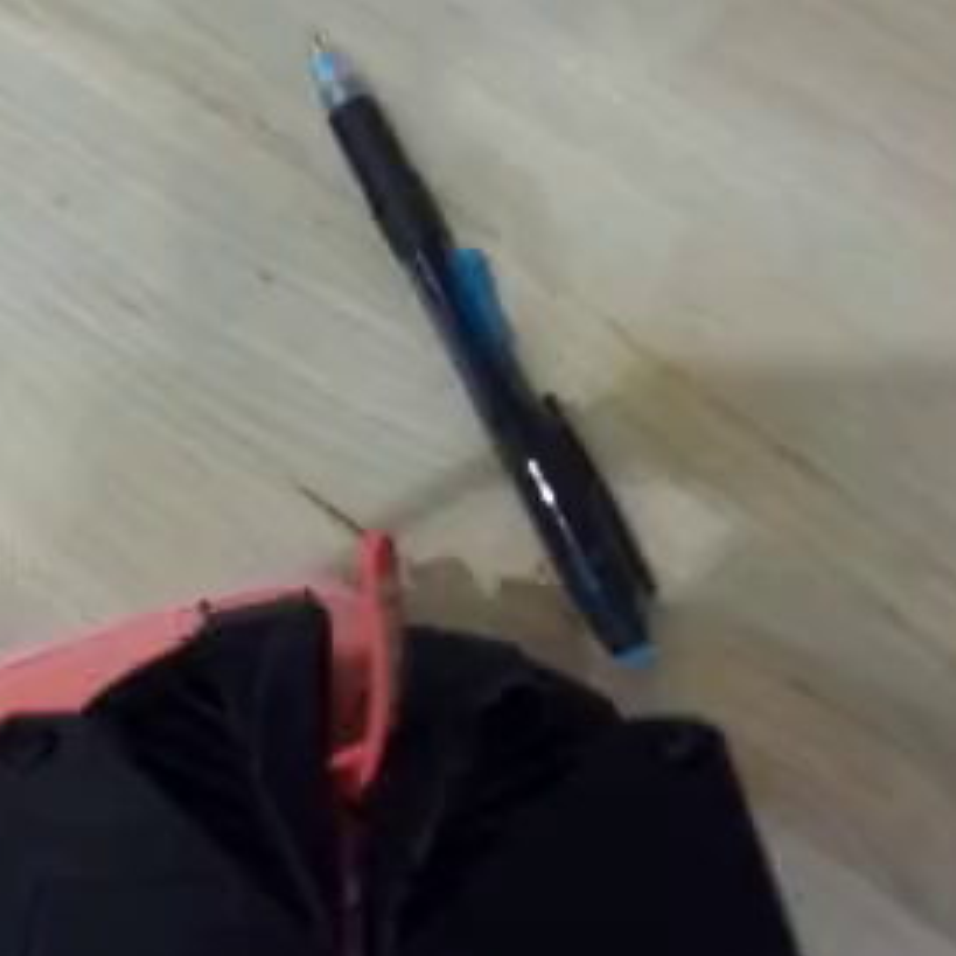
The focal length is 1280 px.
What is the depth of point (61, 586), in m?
0.30
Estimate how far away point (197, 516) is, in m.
0.29
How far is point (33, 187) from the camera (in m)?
0.29
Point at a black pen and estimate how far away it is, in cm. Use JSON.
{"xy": [569, 502], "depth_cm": 26.1}
